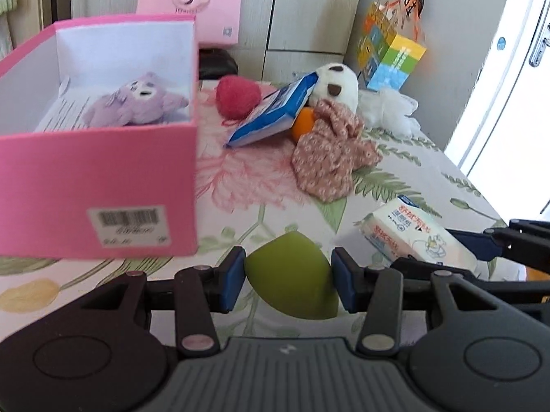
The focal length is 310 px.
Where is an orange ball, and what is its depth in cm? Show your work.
Location: (304, 124)
Edge pixels: (294, 142), (312, 108)
Apparent size = sqrt((312 - 294)**2 + (142 - 108)**2) = 38 px
Real size ~ 4.2 cm
Distance = focal length * real size / apparent size = 310 * 4.2 / 38 = 34.3 cm
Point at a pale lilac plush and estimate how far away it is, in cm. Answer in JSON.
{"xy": [141, 102], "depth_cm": 29.8}
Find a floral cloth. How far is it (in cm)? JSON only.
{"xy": [251, 200], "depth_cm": 26.7}
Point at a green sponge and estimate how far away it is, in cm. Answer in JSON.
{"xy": [287, 270], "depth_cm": 13.8}
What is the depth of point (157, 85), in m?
0.31
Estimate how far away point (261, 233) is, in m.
0.24
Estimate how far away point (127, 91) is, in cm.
30.2
